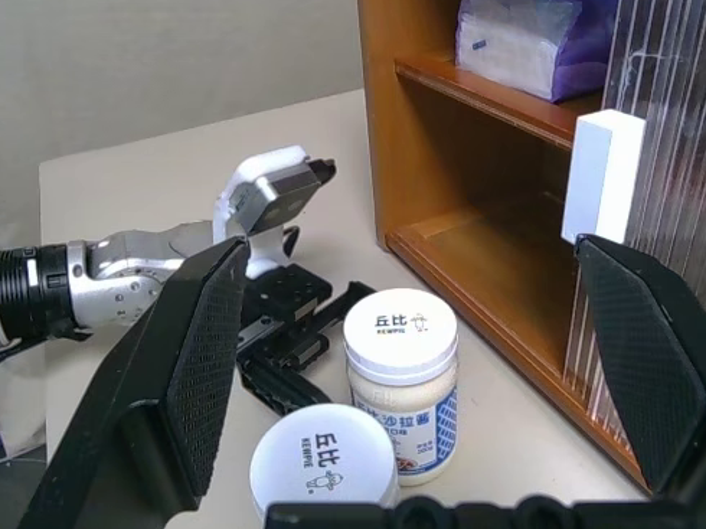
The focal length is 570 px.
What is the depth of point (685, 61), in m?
0.182
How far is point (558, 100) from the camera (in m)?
0.279
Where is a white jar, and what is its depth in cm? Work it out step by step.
Position in the image: (401, 330)
Opposite edges: (401, 289), (401, 485)
Size in pixels = 485 - 289 = 196 px
Physical size ≈ 9.3 cm
Depth = focal length · physical size / size in pixels = 570 · 9.3 / 196 = 27.0 cm
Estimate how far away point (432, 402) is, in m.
0.246
